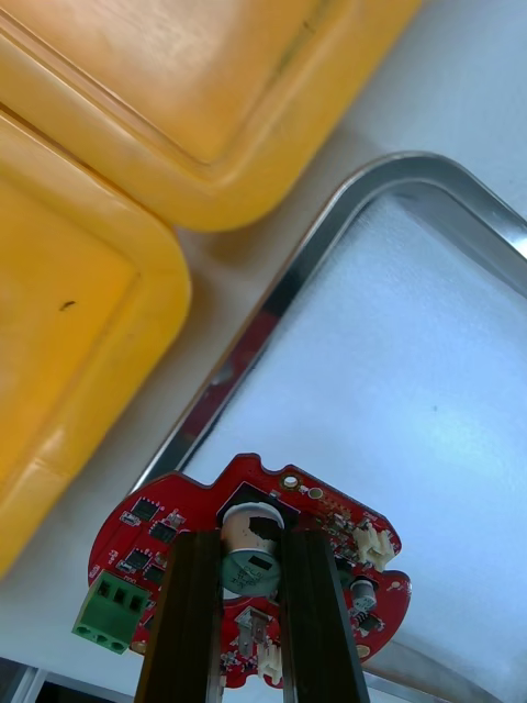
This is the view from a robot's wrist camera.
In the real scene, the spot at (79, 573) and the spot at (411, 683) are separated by 23 centimeters, point to point.
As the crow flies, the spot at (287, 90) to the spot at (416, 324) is 13 centimeters.
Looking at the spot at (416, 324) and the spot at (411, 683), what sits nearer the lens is the spot at (416, 324).
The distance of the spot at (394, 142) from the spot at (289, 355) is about 11 centimeters.
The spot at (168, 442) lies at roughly 19 centimeters from the camera.
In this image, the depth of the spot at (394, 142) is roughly 19 centimeters.
